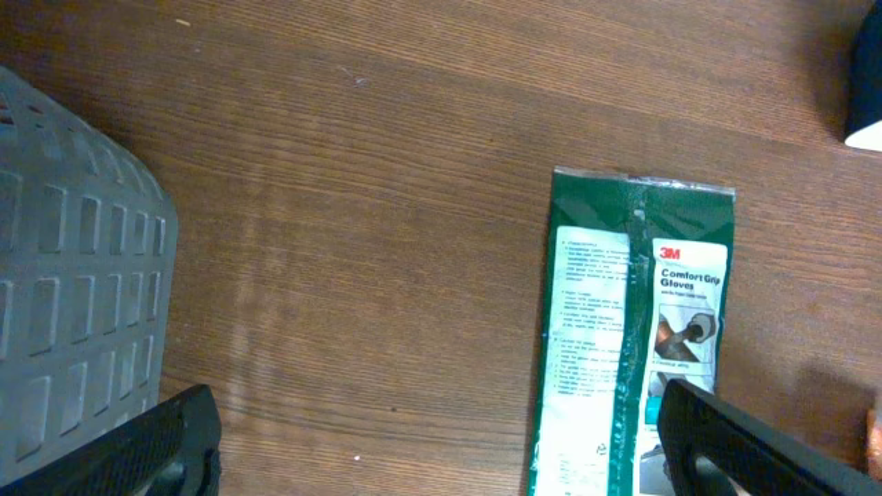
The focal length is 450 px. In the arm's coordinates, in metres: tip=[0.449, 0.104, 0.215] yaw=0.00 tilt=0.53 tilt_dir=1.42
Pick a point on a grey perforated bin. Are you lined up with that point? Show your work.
Grey perforated bin: at (87, 208)
Where the gripper would land: (413, 317)
Error right in the picture ~ -0.148 m
Error up in the picture ~ 0.058 m
Picture right, in the arm's axes = (cos(yaw), sin(yaw)) = (cos(0.00), sin(0.00)) = (1.000, 0.000)
Picture up, in the arm's axes = (-sin(yaw), cos(yaw)) = (0.000, 1.000)
Move = error right * picture right + error up * picture up = -0.148 * (1.000, 0.000) + 0.058 * (0.000, 1.000) = (-0.148, 0.058) m
Target = tip + move = (0.449, 0.104) + (-0.148, 0.058) = (0.301, 0.162) m
Distance to move = sqrt((-0.148)**2 + 0.058**2) = 0.159 m
Lined up (within 0.02 m)? 0.159 >= 0.02, so no
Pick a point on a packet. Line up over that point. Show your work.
Packet: at (641, 229)
Where the gripper would land: (413, 317)
Error right in the picture ~ 0.167 m
Error up in the picture ~ 0.065 m
Picture right, in the arm's axes = (cos(yaw), sin(yaw)) = (cos(0.00), sin(0.00)) = (1.000, 0.000)
Picture up, in the arm's axes = (-sin(yaw), cos(yaw)) = (0.000, 1.000)
Move = error right * picture right + error up * picture up = 0.167 * (1.000, 0.000) + 0.065 * (0.000, 1.000) = (0.167, 0.065) m
Target = tip + move = (0.449, 0.104) + (0.167, 0.065) = (0.616, 0.169) m
Distance to move = sqrt(0.167**2 + 0.065**2) = 0.179 m
Lined up before the move (within 0.02 m)? 0.179 >= 0.02, so no
